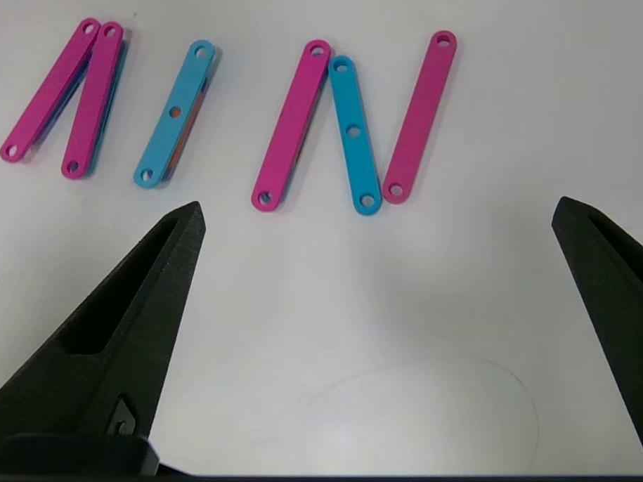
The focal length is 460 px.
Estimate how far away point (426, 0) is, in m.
0.330
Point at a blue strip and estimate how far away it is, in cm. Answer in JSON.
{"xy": [341, 68], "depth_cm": 32.5}
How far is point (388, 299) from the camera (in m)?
0.285
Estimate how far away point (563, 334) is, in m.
0.265
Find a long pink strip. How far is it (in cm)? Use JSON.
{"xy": [73, 57], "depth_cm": 35.3}
